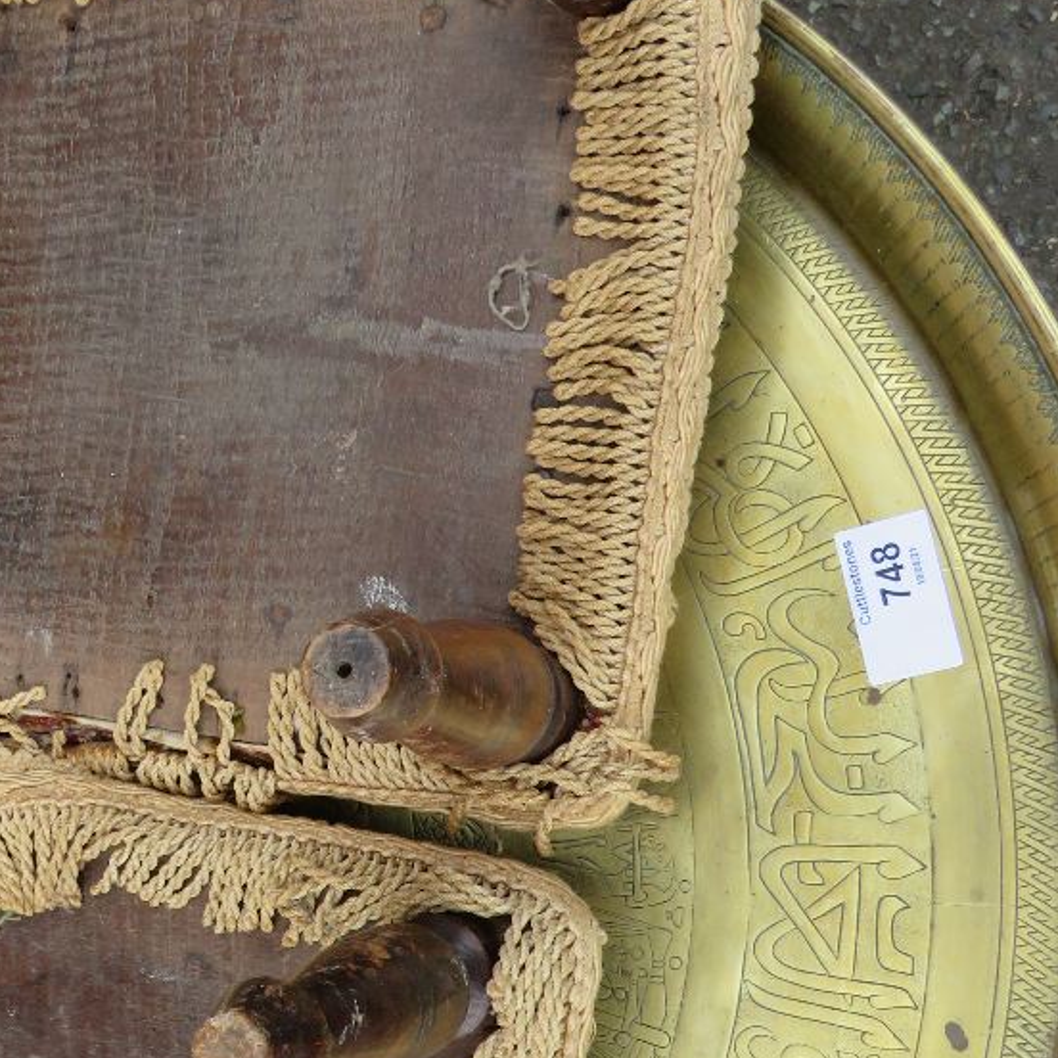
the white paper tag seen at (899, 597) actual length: 1.9 in
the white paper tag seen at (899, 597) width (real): 1.2 in
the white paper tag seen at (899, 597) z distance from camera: 30.3 in
